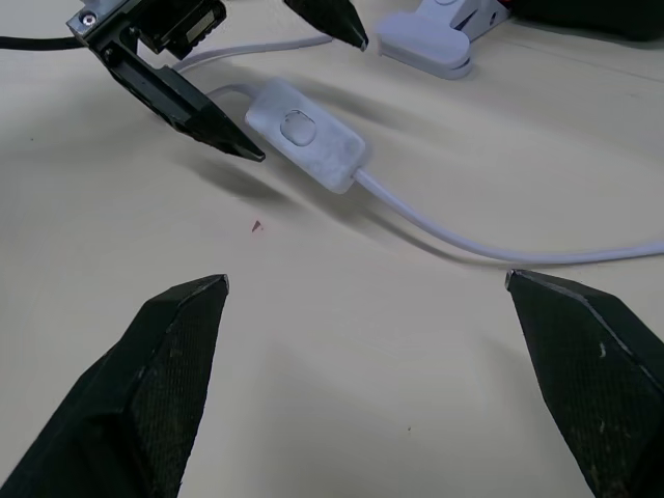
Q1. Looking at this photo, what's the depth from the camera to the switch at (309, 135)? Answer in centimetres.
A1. 17.4cm

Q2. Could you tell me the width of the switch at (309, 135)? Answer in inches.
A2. 0.6in

